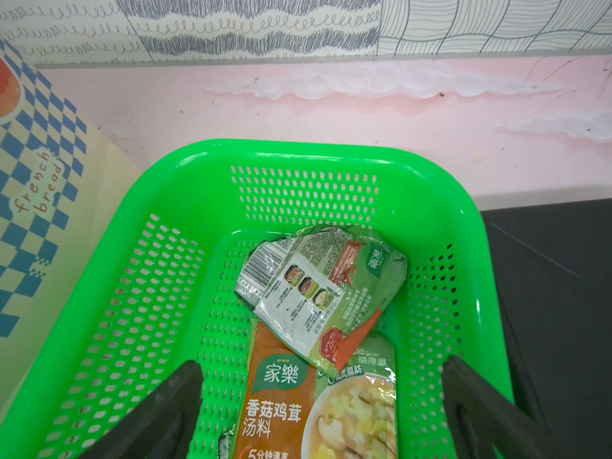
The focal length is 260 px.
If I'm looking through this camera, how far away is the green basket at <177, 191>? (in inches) About 8.9 in.
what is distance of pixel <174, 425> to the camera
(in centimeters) About 8.3 cm.
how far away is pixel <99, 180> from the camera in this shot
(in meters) About 0.242 m.
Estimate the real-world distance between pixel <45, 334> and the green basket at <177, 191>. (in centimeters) About 12.9 cm.
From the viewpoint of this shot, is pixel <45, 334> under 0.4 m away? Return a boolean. True
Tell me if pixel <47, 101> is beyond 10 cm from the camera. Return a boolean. True
